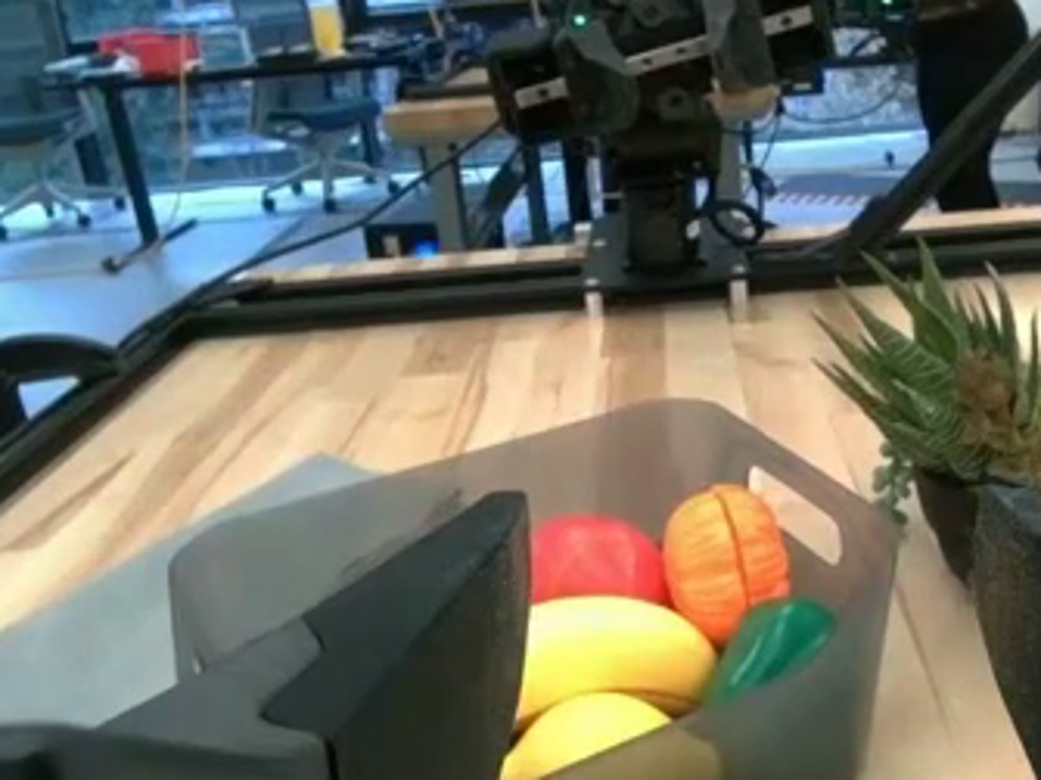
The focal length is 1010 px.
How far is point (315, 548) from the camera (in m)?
0.347
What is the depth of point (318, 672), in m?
0.066
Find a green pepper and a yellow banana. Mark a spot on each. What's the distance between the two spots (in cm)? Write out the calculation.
Green pepper: pixel (787, 626), depth ≈ 30.0 cm
Yellow banana: pixel (623, 644), depth ≈ 29.8 cm
Offset across the image ≈ 4.9 cm
Depth offset = 30.0 - 29.8 = 0.2 cm
Distance = sqrt(offset across the image^2 + depth offset^2) = sqrt(4.9^2 + 0.2^2) = 4.9 cm
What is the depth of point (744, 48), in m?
0.546
